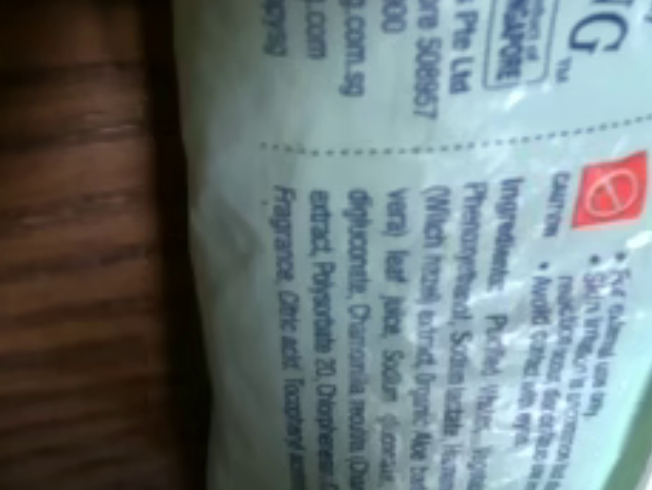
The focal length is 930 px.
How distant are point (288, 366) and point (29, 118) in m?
0.03

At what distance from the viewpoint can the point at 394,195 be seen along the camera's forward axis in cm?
6.7

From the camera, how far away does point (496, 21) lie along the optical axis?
2.42 inches

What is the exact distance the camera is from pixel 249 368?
0.08 m

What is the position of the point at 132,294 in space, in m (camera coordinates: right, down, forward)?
(-0.017, 0.004, 0.080)

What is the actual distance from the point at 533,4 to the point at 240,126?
22 millimetres

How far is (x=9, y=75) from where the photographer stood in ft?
0.22

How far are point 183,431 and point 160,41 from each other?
3.8 centimetres

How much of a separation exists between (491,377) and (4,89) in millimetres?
44

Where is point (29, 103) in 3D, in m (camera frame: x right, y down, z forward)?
(-0.022, -0.010, 0.070)

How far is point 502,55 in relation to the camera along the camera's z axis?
2.47 inches

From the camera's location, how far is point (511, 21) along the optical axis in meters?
0.06

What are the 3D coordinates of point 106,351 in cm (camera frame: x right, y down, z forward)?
(-1.9, 1.0, 8.2)

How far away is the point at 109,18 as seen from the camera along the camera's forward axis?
0.07 metres

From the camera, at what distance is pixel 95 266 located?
0.08m

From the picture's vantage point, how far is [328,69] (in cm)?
6.3

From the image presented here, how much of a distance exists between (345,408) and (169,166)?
0.02 m
